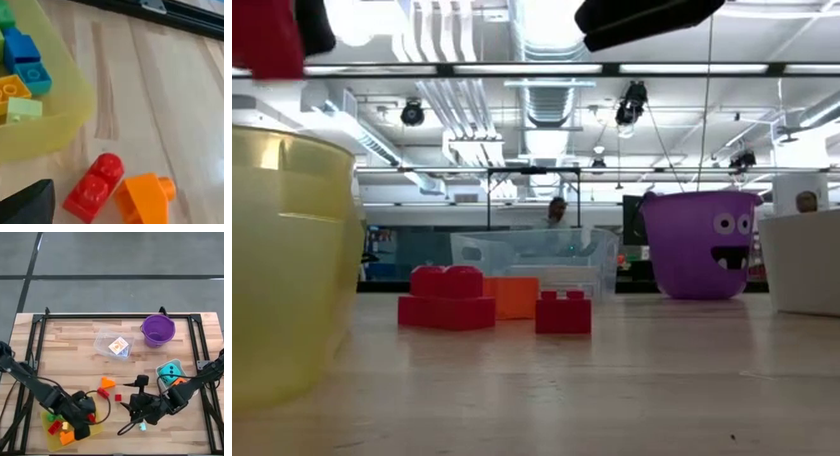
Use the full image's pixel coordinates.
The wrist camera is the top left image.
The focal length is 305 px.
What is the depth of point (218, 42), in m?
0.61
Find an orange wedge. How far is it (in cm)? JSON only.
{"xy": [144, 205], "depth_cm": 28.1}
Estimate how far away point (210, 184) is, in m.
0.37
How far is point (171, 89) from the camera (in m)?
0.46
